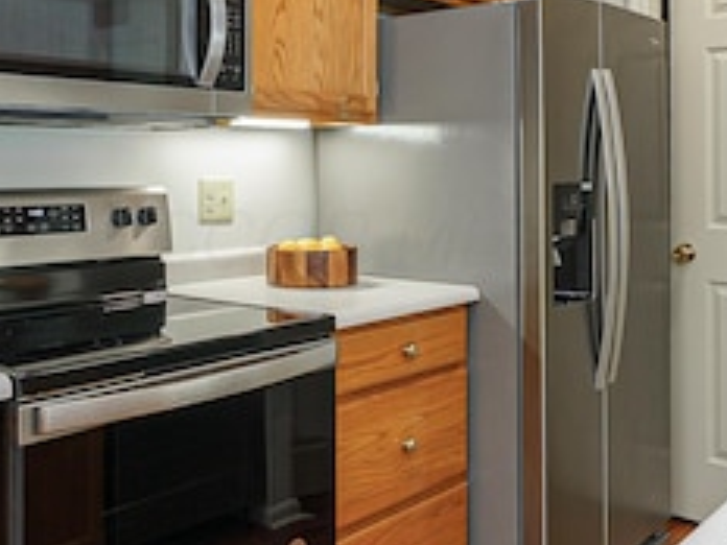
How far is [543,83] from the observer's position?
2.42m

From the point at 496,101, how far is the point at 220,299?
0.86 metres

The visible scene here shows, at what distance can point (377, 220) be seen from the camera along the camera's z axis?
2.75m

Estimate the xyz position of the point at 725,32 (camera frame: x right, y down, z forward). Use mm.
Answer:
(1176, -784, 3143)

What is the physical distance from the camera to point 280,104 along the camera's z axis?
2395 millimetres

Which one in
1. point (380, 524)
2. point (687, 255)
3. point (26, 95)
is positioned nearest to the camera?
point (26, 95)

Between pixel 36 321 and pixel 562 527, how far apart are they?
1462mm

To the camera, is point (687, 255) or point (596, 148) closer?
point (596, 148)

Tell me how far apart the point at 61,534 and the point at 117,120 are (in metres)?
0.99

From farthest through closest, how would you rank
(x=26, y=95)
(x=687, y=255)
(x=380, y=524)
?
(x=687, y=255) > (x=380, y=524) > (x=26, y=95)

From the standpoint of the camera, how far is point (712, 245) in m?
3.21

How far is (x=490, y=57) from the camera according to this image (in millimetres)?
2482

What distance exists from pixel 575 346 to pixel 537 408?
0.21 m

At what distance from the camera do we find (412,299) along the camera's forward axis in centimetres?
236

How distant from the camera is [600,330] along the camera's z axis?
2677 mm

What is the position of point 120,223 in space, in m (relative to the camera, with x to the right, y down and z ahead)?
(-0.59, -0.12, 2.32)

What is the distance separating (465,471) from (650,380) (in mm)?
724

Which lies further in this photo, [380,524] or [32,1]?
[380,524]

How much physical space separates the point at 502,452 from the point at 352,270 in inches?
24.4

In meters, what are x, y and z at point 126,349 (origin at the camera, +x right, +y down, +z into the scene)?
(-0.40, 0.13, 1.65)

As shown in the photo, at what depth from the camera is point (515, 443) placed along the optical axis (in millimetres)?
2541

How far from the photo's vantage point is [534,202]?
2.45m
